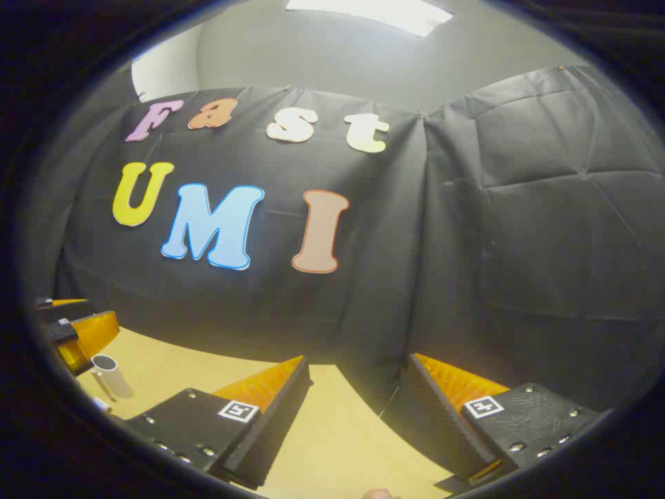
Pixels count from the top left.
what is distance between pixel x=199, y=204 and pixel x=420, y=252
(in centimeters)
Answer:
about 83.6 cm
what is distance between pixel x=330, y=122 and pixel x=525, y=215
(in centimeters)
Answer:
about 88.2 cm
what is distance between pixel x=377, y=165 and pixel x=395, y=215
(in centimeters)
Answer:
about 26.3 cm
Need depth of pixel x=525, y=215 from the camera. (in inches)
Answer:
about 15.3 in
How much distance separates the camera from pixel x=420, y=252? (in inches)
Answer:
about 30.8 in
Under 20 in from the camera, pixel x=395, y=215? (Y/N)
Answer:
N
